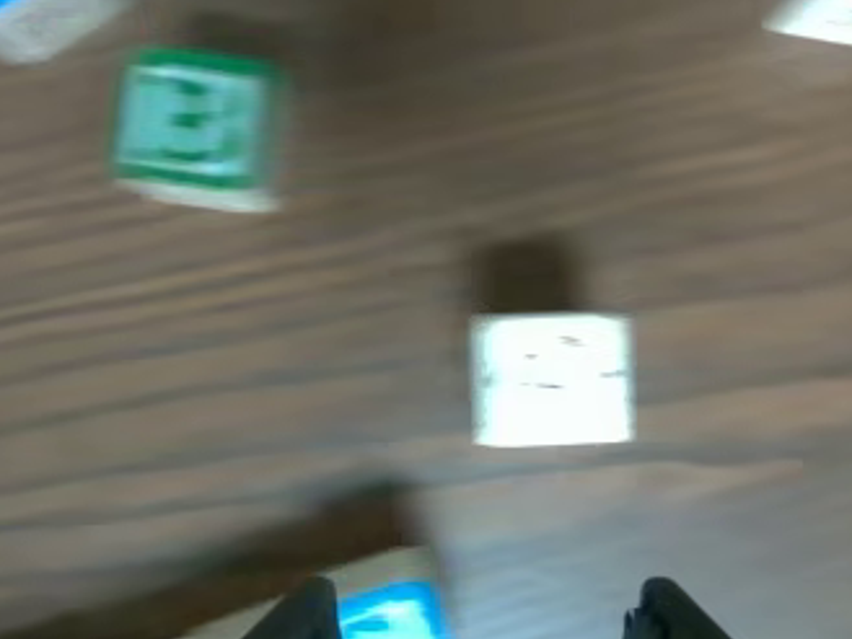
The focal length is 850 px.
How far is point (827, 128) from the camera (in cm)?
23.0
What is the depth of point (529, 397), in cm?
19.2
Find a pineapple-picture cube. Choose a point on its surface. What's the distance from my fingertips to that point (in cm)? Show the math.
Where the fingertips would meet: pixel (468, 626), depth ≈ 9.5 cm
Pineapple-picture cube: pixel (198, 94), depth ≈ 18.6 cm
Ahead = object depth − fingertip depth = 18.6 − 9.5 = 9.1 cm
Right of the fingertips ≈ -6.1 cm
Down from the fingertips ≈ -8.6 cm
Distance = √(ahead² + right² + down²) = √(9.1² + (-6.1)² + (-8.6)²) = 13.9 cm
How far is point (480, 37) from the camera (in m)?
0.22
